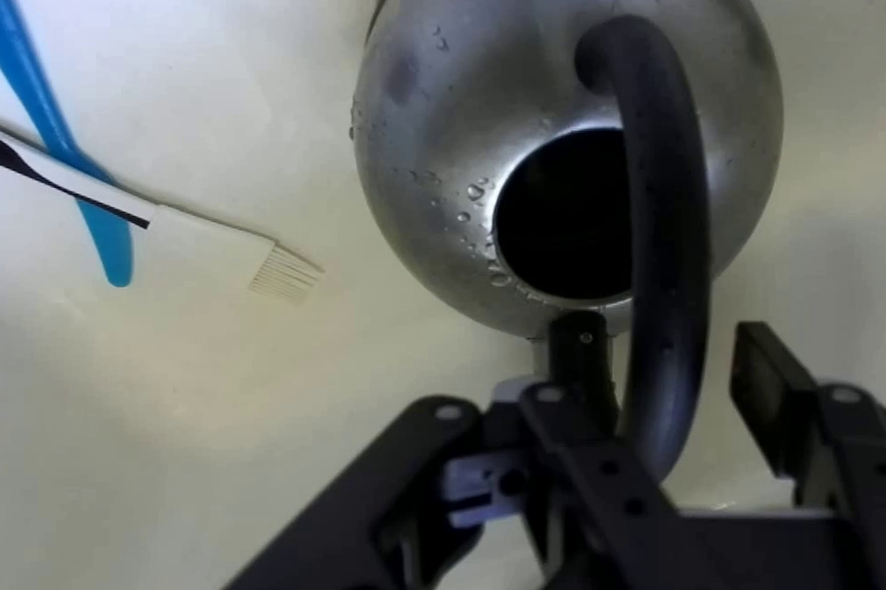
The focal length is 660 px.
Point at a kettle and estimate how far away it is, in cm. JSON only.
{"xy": [567, 130], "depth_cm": 23.1}
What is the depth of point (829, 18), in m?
0.333
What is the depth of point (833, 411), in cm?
12.1
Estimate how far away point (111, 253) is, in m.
0.360
